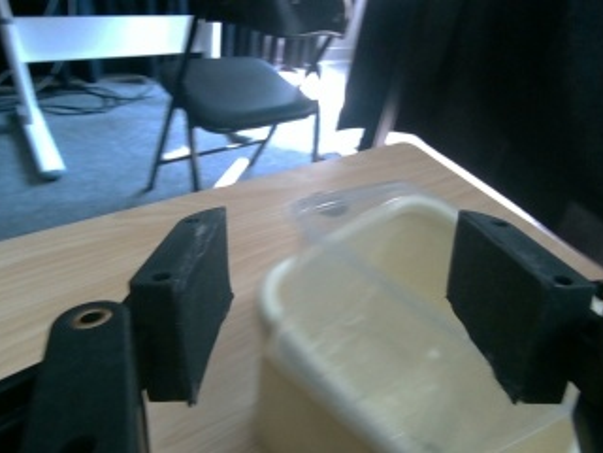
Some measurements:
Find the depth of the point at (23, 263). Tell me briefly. That's 1.2 feet.
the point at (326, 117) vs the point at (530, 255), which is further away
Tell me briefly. The point at (326, 117) is further.
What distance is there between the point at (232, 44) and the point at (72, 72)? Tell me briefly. Around 2.5 feet.
